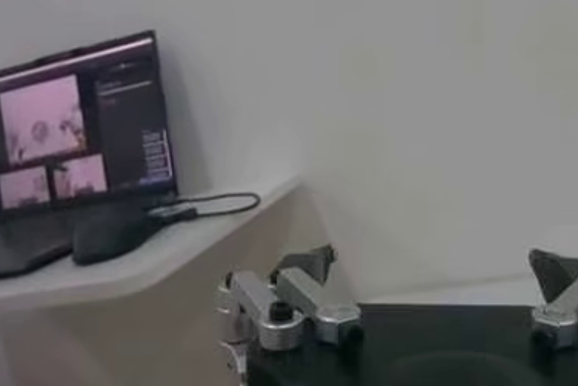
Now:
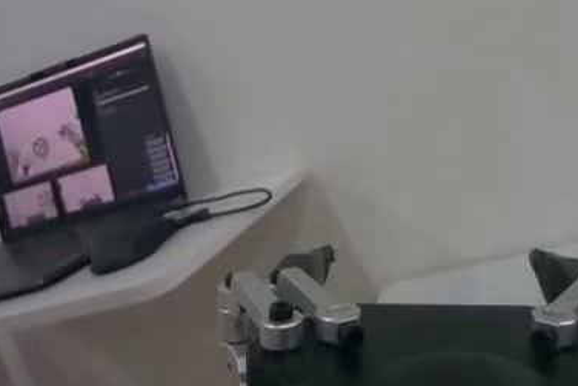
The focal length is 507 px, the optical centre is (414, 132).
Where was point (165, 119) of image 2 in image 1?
[164, 115]
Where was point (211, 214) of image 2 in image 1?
[198, 214]
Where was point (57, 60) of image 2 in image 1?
[63, 48]
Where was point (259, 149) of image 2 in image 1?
[253, 153]
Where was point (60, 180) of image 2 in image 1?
[55, 166]
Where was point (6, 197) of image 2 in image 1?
[1, 178]
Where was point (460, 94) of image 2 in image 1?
[457, 117]
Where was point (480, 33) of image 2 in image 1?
[481, 58]
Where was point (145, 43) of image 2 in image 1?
[151, 39]
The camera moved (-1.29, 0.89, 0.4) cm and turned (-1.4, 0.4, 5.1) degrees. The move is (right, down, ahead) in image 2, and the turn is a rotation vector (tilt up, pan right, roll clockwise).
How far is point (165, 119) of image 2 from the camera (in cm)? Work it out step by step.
Same point in image 1: (164, 115)
Lens distortion: small
With the camera's turn undone = (164, 115) rotated by (1.4, -0.4, -5.1) degrees = (158, 125)
Shift in x = 158 − 165 = -7 px, too small to triangulate
Depth by eye ≈ 76.6 cm
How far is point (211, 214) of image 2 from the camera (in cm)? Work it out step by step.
Same point in image 1: (198, 214)
Lens distortion: small
With the camera's turn undone = (198, 214) rotated by (1.4, -0.4, -5.1) degrees = (202, 221)
Shift in x = 202 − 211 = -9 px, too small to triangulate
Depth by eye ≈ 61.0 cm
